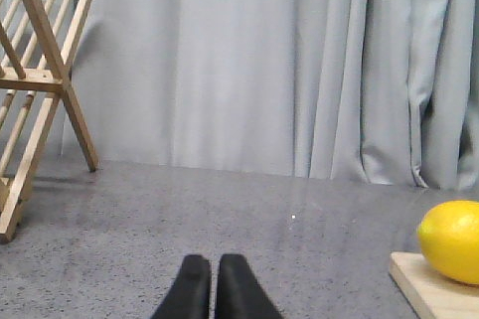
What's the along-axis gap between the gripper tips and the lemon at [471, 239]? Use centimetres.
22.2 cm forward.
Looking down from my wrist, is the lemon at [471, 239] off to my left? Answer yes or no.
no
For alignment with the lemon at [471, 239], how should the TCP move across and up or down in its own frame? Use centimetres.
19.4 cm right, 12.0 cm down.
